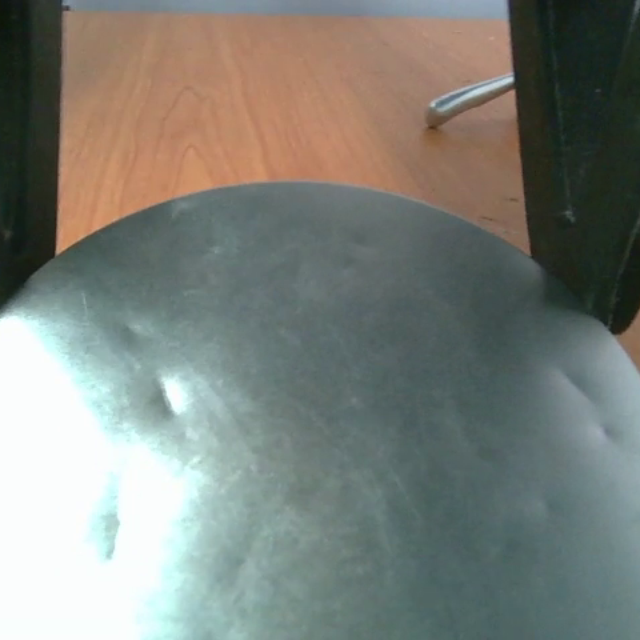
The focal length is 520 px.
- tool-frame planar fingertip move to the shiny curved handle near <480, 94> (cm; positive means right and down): (10, -6)
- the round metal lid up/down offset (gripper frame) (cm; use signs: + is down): -4
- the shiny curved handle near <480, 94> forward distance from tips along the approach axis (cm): 24
